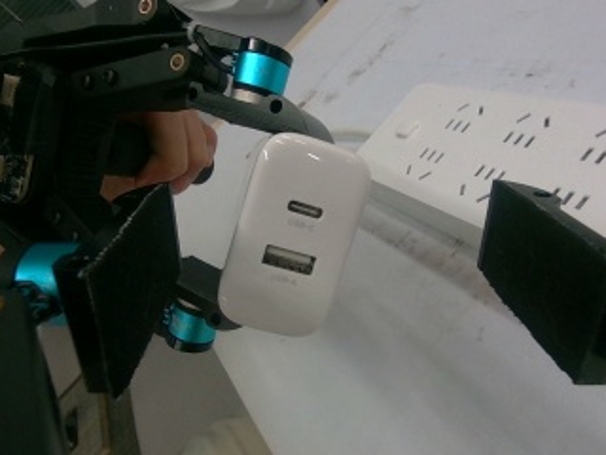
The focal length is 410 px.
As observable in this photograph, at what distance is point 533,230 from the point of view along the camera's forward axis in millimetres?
86

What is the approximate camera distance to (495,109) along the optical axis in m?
0.245

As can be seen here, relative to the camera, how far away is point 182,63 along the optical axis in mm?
118

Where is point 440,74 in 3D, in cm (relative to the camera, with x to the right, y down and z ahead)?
(11.5, -12.8, 34.6)

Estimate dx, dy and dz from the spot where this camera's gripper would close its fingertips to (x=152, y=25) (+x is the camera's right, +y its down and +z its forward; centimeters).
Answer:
(-5.3, -6.7, 1.0)

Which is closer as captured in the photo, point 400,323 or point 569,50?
point 400,323

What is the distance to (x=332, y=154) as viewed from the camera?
0.094 m

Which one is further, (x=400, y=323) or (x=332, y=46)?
(x=332, y=46)

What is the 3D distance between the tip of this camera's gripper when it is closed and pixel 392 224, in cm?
17.5

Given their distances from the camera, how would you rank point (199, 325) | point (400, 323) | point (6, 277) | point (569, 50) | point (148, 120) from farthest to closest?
1. point (569, 50)
2. point (400, 323)
3. point (148, 120)
4. point (199, 325)
5. point (6, 277)

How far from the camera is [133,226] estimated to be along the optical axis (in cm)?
8.1

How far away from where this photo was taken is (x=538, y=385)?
17.7cm

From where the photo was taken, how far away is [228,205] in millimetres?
428

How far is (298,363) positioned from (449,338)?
9.5 cm

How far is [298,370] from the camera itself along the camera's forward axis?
0.255 m

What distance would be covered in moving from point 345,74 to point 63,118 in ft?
1.163

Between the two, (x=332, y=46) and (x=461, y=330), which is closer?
(x=461, y=330)

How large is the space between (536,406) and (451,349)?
0.044 m

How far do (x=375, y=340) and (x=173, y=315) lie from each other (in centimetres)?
14.4

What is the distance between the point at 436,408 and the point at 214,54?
0.180 metres

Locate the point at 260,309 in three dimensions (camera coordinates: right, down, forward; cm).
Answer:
(-1.0, 2.0, 9.9)

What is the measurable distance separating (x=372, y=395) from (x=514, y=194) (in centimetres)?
15.8

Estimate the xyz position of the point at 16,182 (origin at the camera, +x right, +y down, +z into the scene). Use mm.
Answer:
(-96, -15, 135)

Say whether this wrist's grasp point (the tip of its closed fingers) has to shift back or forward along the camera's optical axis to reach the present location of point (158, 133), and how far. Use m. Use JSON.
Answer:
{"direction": "forward", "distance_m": 0.065}

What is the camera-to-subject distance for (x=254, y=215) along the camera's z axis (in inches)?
3.75

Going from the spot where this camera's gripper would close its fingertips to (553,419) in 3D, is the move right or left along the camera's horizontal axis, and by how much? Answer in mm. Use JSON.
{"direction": "right", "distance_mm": 95}

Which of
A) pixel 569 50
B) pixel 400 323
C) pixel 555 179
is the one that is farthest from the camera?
pixel 569 50
